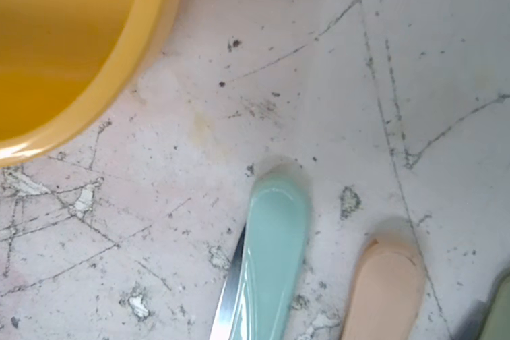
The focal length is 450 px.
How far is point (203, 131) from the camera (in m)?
0.168
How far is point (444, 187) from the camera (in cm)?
15.6
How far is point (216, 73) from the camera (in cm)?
16.5
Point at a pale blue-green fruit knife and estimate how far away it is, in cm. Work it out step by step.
Position in the image: (255, 301)
Opposite edges: (220, 299), (287, 317)
Size in pixels = sqrt((287 - 220)^2 + (317 - 299)^2) = 69 px
Actual size ≈ 2.5 cm
Distance from the camera = focal length * actual size / size in pixels = 450 * 2.5 / 69 = 16.3 cm
